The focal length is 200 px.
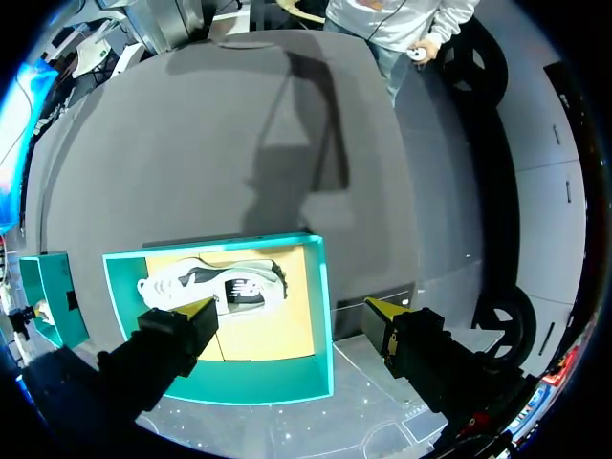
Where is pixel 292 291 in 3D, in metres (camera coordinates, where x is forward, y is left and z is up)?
(0.399, 0.014, -0.127)

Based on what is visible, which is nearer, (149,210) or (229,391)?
(229,391)

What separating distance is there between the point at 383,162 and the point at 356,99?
17.5 cm

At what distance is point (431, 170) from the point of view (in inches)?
50.70

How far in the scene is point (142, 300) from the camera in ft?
1.042

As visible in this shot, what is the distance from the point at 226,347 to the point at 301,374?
17.7 centimetres

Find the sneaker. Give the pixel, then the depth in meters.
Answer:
[215, 288], 0.286 meters

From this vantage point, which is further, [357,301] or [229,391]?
[357,301]

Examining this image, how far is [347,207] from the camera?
415 mm

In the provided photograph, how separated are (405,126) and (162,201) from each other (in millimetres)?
1606

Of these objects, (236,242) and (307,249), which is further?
(307,249)

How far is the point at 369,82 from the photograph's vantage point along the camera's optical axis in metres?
0.422

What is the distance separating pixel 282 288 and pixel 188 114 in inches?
17.14

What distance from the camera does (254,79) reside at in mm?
385

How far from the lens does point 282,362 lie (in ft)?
1.247

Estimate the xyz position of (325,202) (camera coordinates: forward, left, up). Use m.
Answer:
(0.409, -0.054, 0.054)

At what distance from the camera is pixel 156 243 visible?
36.4 cm

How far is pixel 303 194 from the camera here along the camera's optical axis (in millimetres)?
404
